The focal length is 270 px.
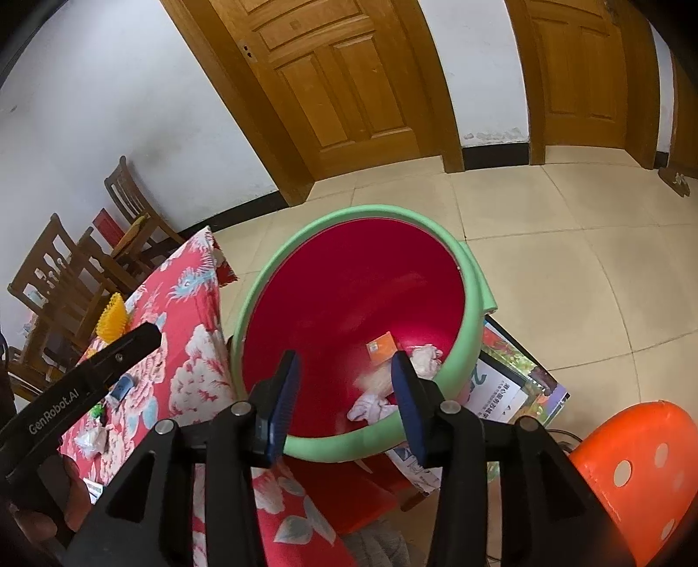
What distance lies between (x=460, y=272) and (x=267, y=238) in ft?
4.40

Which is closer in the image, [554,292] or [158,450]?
[158,450]

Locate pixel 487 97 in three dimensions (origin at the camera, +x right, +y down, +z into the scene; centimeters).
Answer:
(59.7, -81.5, 80.3)

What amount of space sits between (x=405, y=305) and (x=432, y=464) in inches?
12.82

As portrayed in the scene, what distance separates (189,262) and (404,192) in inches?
41.77

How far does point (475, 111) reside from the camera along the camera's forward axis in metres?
0.88

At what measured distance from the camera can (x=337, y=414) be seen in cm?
36.7

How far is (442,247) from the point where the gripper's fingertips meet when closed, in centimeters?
15.1

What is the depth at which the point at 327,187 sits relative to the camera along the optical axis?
4.877 ft

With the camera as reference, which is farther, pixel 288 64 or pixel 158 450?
pixel 288 64

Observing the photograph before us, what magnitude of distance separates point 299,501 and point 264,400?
13.5 centimetres

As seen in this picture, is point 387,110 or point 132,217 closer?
point 387,110

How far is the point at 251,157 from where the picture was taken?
1278 millimetres

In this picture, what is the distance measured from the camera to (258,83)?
1.07 meters

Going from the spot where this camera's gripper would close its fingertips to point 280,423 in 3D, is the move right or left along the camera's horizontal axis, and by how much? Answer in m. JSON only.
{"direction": "left", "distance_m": 0.023}

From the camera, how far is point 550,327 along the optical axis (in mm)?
594

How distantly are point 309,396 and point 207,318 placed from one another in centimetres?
17.8

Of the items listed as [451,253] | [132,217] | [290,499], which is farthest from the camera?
[132,217]

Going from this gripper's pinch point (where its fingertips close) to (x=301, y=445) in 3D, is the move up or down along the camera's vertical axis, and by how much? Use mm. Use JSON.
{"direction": "down", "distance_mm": 66}

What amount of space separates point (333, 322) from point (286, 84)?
1.34 metres

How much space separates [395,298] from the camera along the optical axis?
376 mm

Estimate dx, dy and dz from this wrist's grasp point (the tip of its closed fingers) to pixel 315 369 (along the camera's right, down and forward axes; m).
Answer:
(-0.046, 0.079, 0.244)

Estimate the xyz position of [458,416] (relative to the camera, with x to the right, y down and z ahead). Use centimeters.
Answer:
(3.4, 3.9, 7.0)

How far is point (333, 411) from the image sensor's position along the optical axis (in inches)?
14.40

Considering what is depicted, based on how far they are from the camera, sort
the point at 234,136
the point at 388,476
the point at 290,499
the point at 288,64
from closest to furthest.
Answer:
the point at 290,499 → the point at 388,476 → the point at 288,64 → the point at 234,136

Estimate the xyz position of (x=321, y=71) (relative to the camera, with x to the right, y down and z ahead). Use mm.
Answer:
(-122, -1081, 1005)

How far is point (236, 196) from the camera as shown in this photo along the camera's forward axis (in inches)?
59.66
